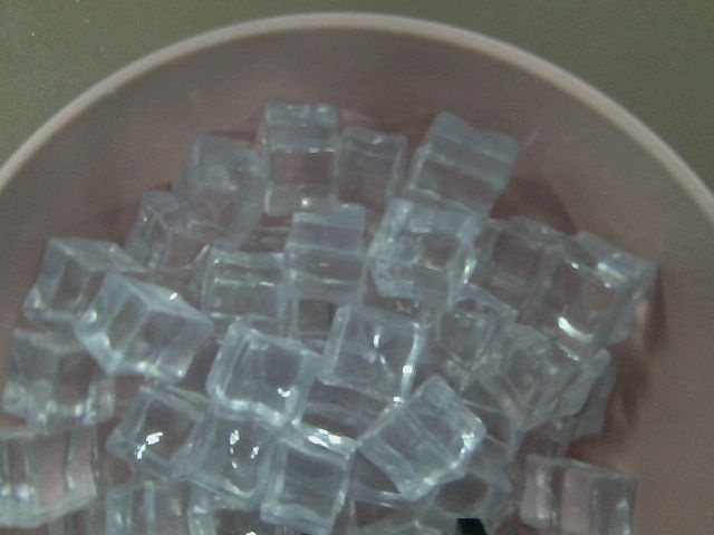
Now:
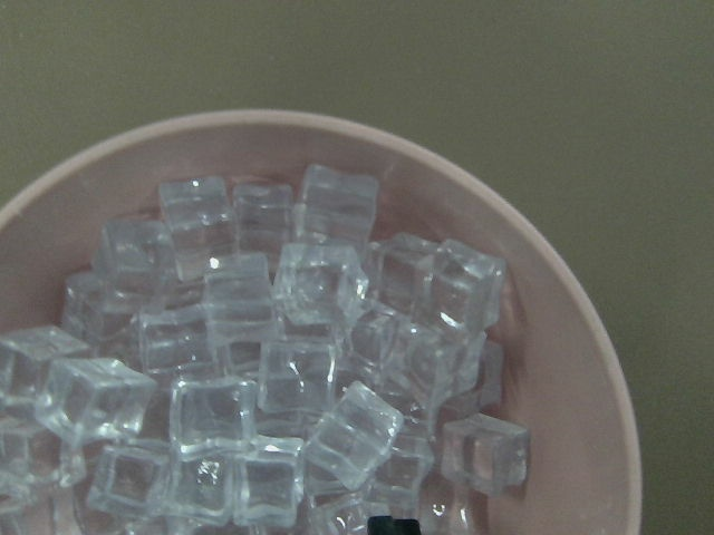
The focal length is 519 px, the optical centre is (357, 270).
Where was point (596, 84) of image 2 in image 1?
out of view
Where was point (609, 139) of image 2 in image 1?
out of view
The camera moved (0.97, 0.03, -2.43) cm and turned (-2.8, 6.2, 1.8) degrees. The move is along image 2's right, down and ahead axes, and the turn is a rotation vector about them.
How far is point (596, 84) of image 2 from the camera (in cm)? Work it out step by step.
In image 1: out of view, so can't triangulate
Estimated depth: about 23.1 cm
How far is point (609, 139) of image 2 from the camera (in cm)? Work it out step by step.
In image 1: out of view, so can't triangulate
Estimated depth: about 23.2 cm
